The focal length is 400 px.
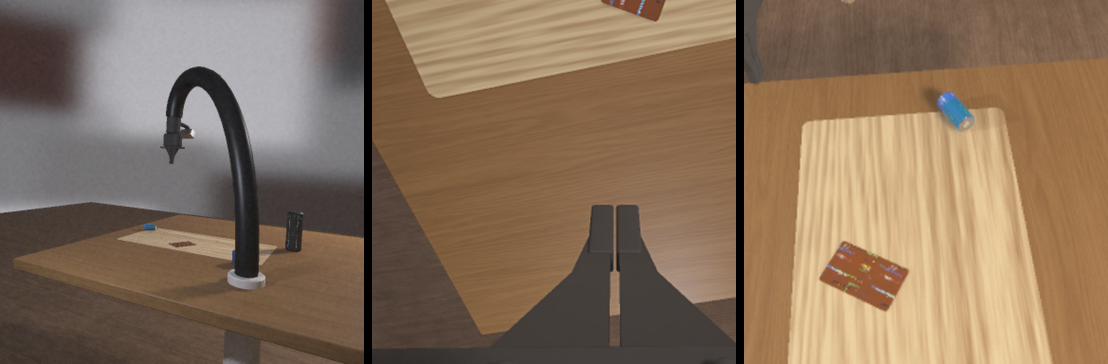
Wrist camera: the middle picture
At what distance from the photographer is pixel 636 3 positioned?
0.335 metres

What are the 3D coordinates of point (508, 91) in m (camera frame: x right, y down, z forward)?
(-0.043, -0.088, 0.400)

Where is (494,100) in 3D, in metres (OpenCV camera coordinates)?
(-0.057, -0.081, 0.407)

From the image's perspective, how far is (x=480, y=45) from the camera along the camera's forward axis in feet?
1.243

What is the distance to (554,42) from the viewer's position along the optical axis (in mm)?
366

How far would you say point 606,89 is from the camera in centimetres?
38.3

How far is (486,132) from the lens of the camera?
428 mm

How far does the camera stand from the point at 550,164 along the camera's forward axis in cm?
43.9

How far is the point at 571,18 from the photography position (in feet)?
1.155

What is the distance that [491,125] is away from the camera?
42.3cm

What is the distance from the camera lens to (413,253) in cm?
149.8
